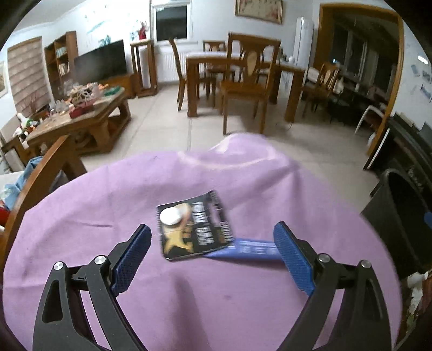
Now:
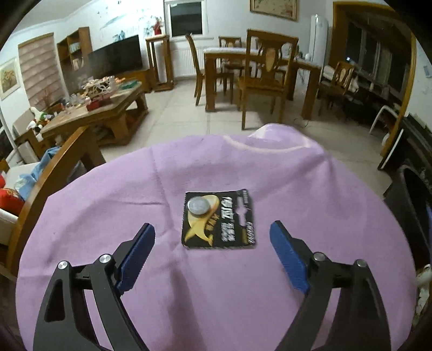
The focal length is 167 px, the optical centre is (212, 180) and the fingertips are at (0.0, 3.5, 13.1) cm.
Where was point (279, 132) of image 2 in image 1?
[243, 144]
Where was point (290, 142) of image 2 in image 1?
[251, 154]
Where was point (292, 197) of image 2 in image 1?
[250, 216]
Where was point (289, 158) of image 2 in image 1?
[247, 173]
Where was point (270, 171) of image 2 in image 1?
[225, 187]
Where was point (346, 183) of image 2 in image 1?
[315, 196]
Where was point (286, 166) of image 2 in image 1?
[243, 182]
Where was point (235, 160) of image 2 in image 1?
[185, 178]
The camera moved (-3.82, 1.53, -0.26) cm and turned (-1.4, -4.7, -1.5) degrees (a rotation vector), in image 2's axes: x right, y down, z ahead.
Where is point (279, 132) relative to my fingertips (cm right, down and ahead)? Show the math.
Match in image 1: (243, 144)
Lens distortion: too large to triangulate
Depth by eye ~ 25.7 cm
Right of the camera ~ 11.4 cm
Down from the camera ~ -8.1 cm
From the fingertips = (right, down, depth) - fingertips = (11.4, -8.1, 25.7) - (0.0, 3.5, 13.1) = (11.4, -11.6, 12.6) cm
Would closing now pinch that exact spot? no
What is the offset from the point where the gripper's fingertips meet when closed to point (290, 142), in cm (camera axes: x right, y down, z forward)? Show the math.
Match in image 1: (251, 154)
Lens distortion: too large to triangulate
Depth by eye ~ 21.9 cm
Right of the camera ~ 11.3 cm
Down from the camera ~ -5.6 cm
From the fingertips = (right, down, depth) - fingertips = (11.3, -5.6, 21.9) - (0.0, 3.5, 13.1) = (11.3, -9.1, 8.8) cm
Would closing now pinch that exact spot? no
